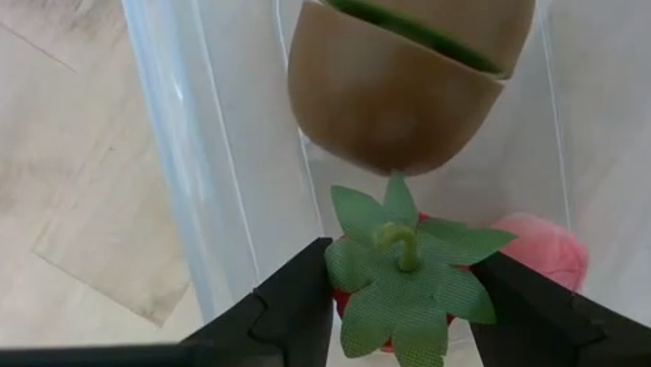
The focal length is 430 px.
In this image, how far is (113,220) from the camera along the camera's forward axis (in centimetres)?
14.0

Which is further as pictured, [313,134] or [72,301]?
[72,301]

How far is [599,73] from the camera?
127 mm

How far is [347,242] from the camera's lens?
0.089 metres

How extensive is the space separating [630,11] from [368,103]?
104 millimetres

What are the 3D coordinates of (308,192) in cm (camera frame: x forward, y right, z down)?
(13.6, -0.5, 0.3)

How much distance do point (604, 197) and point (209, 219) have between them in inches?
5.07

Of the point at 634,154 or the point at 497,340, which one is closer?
the point at 497,340

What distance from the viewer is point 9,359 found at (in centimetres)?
3.7

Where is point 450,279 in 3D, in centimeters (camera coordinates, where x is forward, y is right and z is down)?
(8.3, 2.5, 1.9)

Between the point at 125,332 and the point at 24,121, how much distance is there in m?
0.072

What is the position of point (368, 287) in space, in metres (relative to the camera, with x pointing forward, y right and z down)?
(0.084, 0.009, 0.021)

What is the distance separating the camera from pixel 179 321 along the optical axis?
0.143 metres

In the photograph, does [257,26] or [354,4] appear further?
[257,26]

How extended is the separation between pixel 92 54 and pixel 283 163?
2.56 inches

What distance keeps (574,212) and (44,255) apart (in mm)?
171

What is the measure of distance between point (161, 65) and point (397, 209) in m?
0.088

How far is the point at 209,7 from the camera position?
13.1 cm

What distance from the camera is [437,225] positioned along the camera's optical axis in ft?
0.297

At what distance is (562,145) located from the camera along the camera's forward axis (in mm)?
131

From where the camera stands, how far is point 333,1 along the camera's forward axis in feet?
0.281
